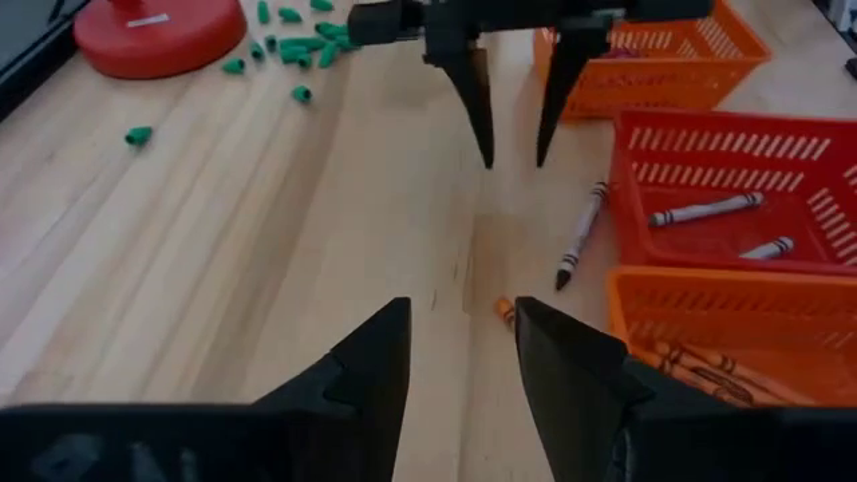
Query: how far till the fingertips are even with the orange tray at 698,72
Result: Roughly 23.2 centimetres ahead of the tips.
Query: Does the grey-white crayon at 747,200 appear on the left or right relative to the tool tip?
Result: Right!
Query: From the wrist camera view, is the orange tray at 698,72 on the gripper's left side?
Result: No.
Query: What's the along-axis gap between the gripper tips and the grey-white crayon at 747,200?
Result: That'd be 17.8 centimetres.
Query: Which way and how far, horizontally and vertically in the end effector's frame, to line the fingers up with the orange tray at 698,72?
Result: Shift 17.8 centimetres right and 6.6 centimetres up.
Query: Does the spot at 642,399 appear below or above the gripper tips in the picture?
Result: In the picture, the spot at 642,399 is below the gripper tips.
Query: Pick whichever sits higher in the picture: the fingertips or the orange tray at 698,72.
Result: In the picture, the orange tray at 698,72 appears higher than the fingertips.
